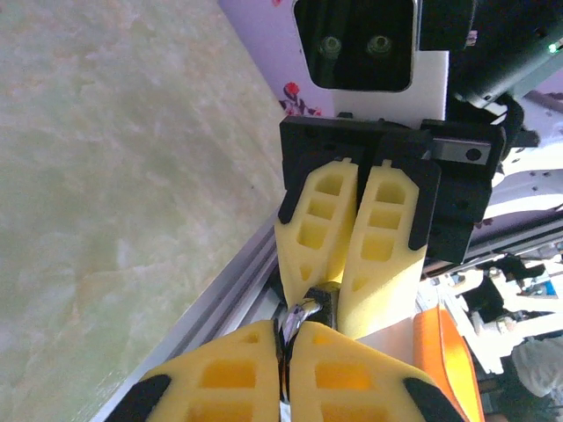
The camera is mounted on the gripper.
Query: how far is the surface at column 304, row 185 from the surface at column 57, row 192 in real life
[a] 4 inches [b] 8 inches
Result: b
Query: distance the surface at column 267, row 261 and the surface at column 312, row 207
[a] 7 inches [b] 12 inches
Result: b
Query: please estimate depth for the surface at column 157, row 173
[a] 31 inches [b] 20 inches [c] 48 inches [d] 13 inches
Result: d
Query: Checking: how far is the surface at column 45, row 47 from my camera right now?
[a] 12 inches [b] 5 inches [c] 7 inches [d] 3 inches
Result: a
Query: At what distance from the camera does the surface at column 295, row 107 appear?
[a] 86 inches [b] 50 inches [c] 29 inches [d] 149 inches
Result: c
